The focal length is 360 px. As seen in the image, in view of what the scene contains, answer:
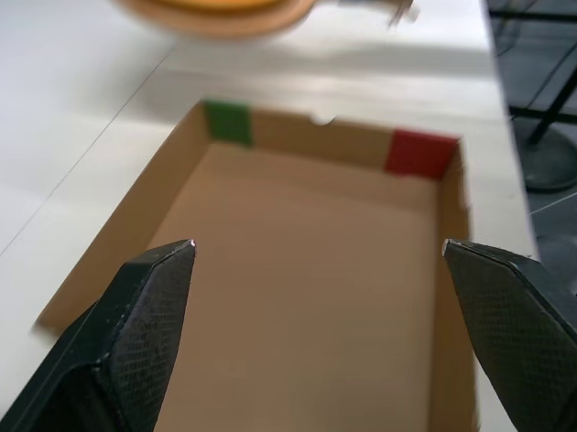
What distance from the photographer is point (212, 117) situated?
0.332 m

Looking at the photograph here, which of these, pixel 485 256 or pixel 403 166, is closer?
pixel 485 256

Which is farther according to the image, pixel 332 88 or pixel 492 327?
pixel 332 88

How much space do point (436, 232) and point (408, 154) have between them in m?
0.068

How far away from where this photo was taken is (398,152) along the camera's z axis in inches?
11.81

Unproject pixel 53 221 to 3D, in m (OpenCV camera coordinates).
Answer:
(-0.200, 0.004, 0.306)

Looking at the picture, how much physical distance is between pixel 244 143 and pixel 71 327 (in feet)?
0.972

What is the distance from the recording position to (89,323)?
0.061 m

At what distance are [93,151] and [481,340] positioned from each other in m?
0.375

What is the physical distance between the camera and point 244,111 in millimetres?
316

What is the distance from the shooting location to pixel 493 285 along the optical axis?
0.078 metres

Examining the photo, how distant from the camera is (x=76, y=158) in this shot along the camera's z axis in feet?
1.157

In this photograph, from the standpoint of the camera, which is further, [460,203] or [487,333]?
[460,203]

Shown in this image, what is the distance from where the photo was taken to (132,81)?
43.2cm

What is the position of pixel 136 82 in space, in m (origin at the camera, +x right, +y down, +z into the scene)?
(-0.180, -0.159, 0.430)

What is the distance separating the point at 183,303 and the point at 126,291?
0.025 metres

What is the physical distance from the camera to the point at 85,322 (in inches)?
2.43

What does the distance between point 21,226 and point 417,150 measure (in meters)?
0.337

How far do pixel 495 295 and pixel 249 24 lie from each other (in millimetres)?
290

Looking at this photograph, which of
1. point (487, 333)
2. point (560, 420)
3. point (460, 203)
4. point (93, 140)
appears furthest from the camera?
point (93, 140)

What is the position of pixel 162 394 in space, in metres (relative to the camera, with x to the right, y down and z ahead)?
(-0.026, 0.038, 0.076)

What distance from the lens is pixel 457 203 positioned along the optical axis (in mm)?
254

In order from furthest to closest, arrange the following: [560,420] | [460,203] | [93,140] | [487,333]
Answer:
[93,140] → [460,203] → [487,333] → [560,420]
